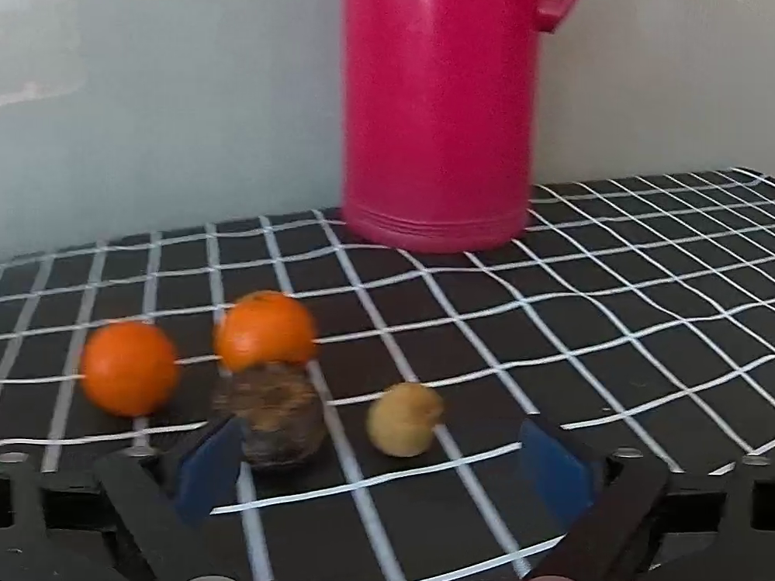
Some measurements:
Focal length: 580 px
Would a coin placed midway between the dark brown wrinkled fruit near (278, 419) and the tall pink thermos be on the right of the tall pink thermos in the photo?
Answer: no
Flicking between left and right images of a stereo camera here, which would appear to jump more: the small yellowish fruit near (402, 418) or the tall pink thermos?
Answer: the small yellowish fruit
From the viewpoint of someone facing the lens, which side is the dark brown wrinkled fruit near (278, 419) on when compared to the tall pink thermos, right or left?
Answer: right
